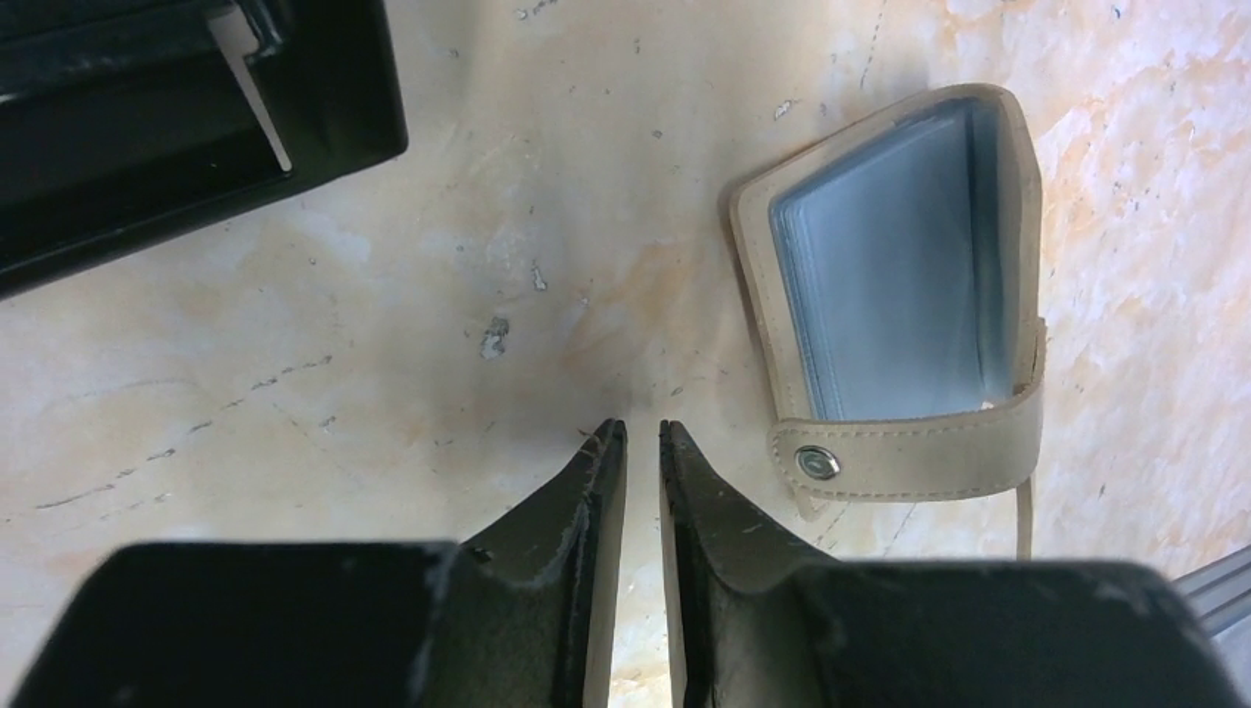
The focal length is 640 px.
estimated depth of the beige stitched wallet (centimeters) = 15.8
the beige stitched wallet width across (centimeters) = 6.7
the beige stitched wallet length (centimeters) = 9.5
